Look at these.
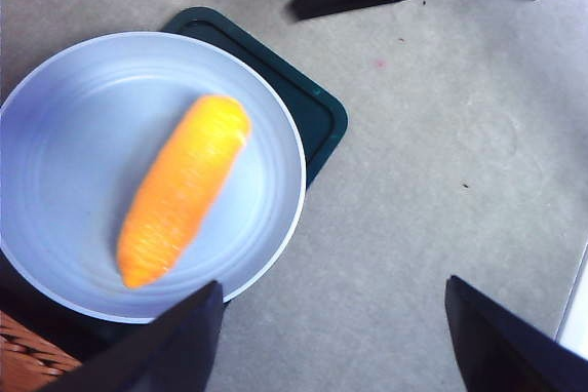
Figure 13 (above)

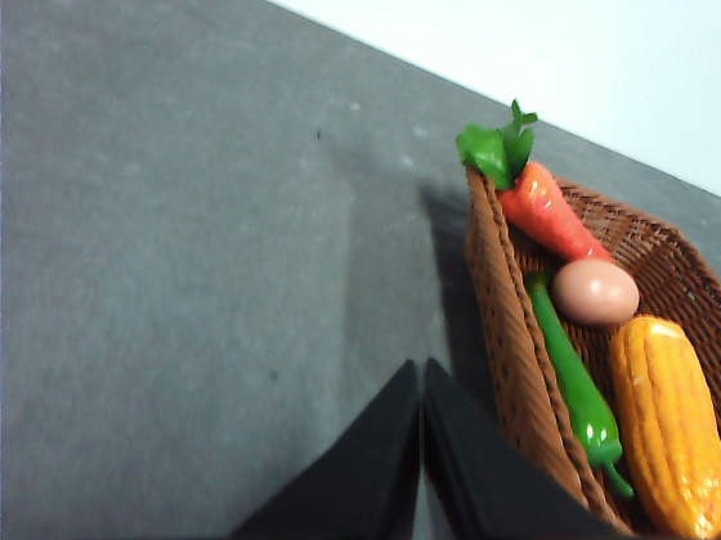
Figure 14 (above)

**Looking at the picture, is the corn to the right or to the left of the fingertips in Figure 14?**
Right

